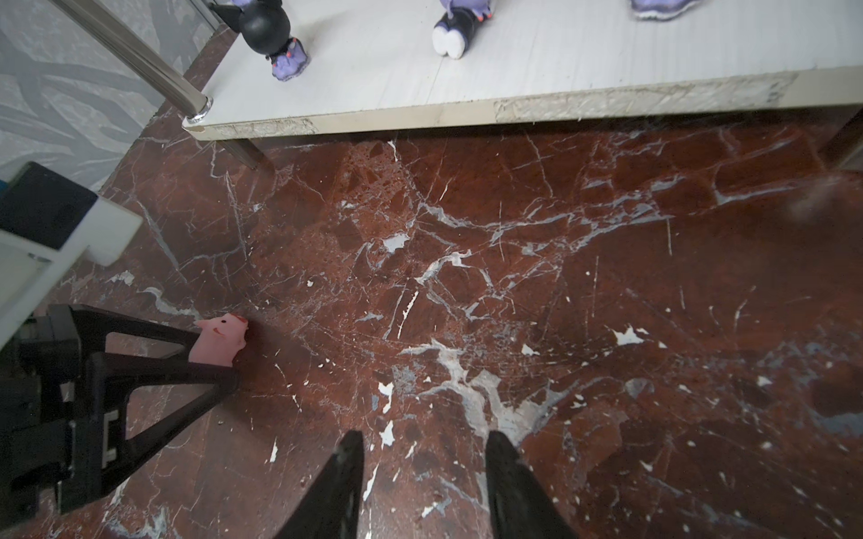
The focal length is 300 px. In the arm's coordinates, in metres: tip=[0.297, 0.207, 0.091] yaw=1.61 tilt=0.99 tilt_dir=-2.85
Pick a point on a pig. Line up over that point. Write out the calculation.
Pig: at (219, 342)
Spot straight below the gripper: (476, 444)
Offset right in the picture ~ -0.183 m
Offset up in the picture ~ 0.061 m
Picture right, in the arm's axes = (cos(yaw), sin(yaw)) = (cos(1.61), sin(1.61)) = (-0.039, 0.999)
Picture up, in the arm's axes = (-sin(yaw), cos(yaw)) = (-0.999, -0.039)
Move = offset right * picture right + offset up * picture up = -0.183 * (-0.039, 0.999) + 0.061 * (-0.999, -0.039) = (-0.054, -0.185) m
Goal = tip + move = (0.297, 0.207) + (-0.054, -0.185) = (0.243, 0.022) m
Length of the move = sqrt((-0.054)**2 + (-0.185)**2) = 0.193 m
Lined up to begin with (within 0.02 m)? 0.193 >= 0.02, so no
